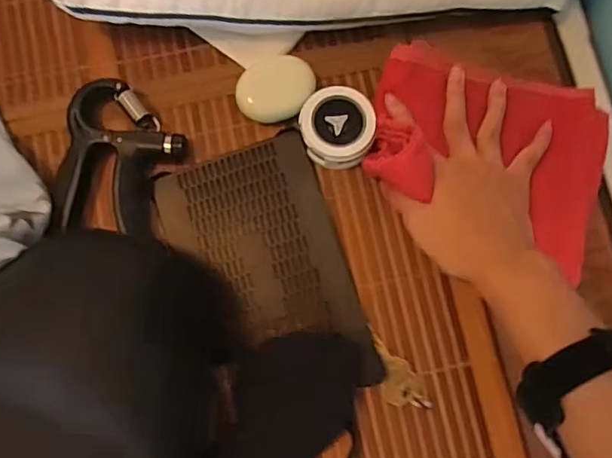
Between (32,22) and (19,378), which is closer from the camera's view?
(19,378)

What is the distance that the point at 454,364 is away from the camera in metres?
0.410

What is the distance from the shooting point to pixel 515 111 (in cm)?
42.3

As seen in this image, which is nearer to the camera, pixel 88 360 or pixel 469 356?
pixel 88 360

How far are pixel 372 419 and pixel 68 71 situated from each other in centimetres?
37.5

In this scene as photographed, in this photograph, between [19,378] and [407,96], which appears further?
[407,96]

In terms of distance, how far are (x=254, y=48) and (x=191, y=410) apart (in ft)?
0.966

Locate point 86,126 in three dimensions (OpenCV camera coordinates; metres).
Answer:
(-0.173, -0.081, 0.426)

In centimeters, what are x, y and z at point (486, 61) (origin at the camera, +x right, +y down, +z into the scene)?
(15.5, -14.4, 45.6)

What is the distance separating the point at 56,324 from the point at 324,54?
0.295 m

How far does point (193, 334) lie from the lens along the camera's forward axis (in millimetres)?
395

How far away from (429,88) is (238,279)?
216 mm

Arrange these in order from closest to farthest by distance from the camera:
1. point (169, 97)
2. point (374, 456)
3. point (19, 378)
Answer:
point (19, 378) → point (374, 456) → point (169, 97)

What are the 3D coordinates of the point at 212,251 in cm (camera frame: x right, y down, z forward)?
(-7.4, 1.8, 42.5)

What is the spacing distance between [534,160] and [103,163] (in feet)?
1.111

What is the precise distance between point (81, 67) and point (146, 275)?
0.655 ft

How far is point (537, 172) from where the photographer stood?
41.5 cm

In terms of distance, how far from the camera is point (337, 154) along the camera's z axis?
41.4cm

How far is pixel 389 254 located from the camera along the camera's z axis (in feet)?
1.390

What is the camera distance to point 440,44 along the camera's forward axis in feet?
1.490

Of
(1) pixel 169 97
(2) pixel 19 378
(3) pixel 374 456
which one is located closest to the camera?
(2) pixel 19 378

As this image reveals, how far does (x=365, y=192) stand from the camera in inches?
17.05

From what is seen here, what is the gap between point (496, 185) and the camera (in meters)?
0.378
